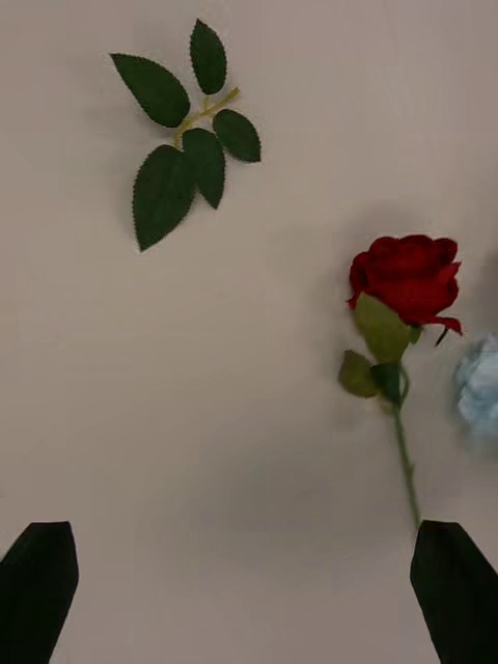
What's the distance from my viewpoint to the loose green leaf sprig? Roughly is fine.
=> 31 centimetres.
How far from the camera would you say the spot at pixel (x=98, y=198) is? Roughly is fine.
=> 30 centimetres.
